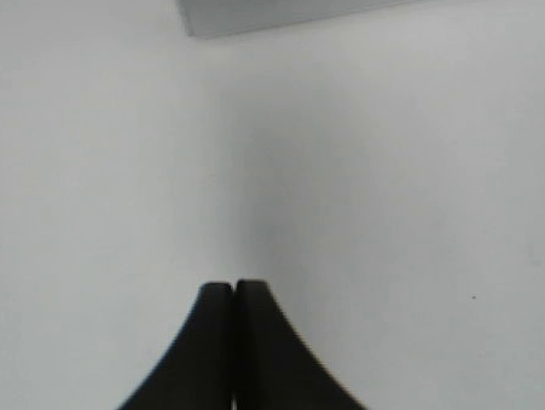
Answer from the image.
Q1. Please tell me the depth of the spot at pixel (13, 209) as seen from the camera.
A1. 14.4 inches

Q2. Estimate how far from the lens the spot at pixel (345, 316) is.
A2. 15.0 inches

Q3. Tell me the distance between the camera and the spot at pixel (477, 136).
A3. 15.0 inches

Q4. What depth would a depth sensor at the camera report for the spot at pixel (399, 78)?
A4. 14.8 inches

